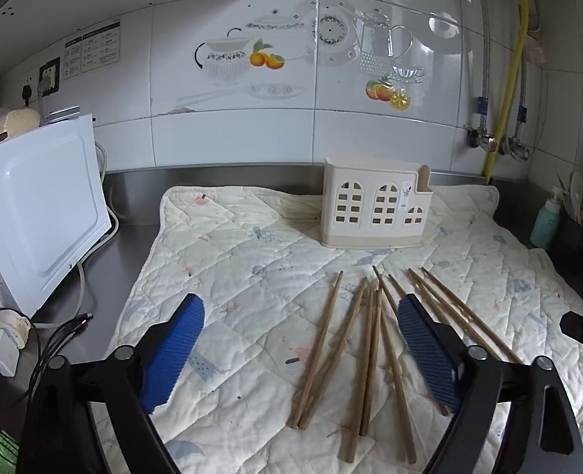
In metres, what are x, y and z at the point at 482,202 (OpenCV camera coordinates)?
(0.476, -0.082, 0.544)

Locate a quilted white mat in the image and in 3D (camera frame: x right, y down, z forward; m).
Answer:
(255, 256), at (-0.057, 0.031, 0.428)

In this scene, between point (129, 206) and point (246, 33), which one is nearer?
point (246, 33)

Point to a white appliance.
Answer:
(37, 213)

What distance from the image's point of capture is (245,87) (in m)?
0.44

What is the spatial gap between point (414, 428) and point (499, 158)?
66.5 centimetres

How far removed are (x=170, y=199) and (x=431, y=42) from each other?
637 mm

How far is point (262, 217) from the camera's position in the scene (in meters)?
0.52

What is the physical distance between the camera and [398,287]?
1.162 ft

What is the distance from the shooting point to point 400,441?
0.17 meters

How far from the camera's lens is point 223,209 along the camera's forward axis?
0.52 metres

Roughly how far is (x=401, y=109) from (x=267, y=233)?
37.1 cm

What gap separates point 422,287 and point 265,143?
1.250 ft

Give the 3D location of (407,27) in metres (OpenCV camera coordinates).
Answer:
(0.231, -0.422, 0.382)

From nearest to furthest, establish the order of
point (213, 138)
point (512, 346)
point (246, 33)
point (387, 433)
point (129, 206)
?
point (387, 433) → point (512, 346) → point (246, 33) → point (213, 138) → point (129, 206)

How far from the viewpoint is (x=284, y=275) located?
1.267ft

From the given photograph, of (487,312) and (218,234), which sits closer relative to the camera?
(487,312)

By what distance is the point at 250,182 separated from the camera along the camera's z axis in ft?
1.68

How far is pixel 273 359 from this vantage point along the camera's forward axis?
0.26 metres
